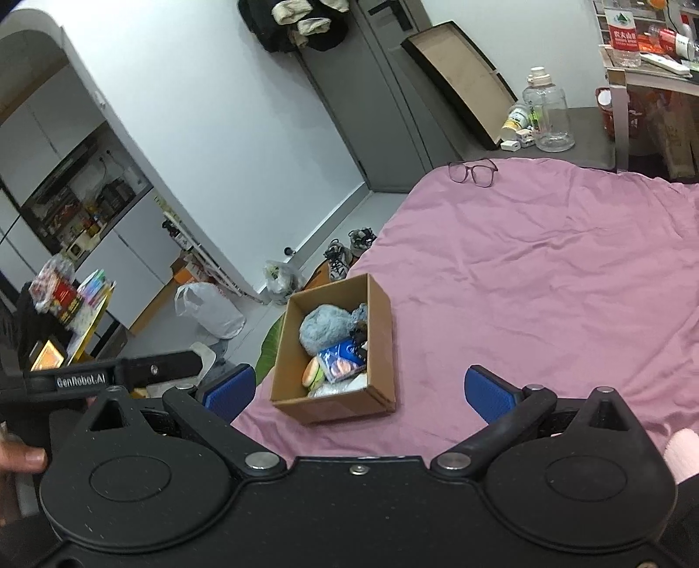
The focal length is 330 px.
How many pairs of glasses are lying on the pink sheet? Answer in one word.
One
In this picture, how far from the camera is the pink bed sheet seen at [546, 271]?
0.45 meters
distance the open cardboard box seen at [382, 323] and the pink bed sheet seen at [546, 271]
0.27 meters
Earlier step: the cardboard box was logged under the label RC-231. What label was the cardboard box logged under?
The cardboard box was logged under the label RC-231.
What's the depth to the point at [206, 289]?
1.37 meters
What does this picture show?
A black gripper is held over a bed with a pink sheet, where a cardboard box of assorted items sits near the edge, with a doorway to a kitchen on the left.
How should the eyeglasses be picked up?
Grip them gently by the frame and avoid pressing on or scratching the lenses.
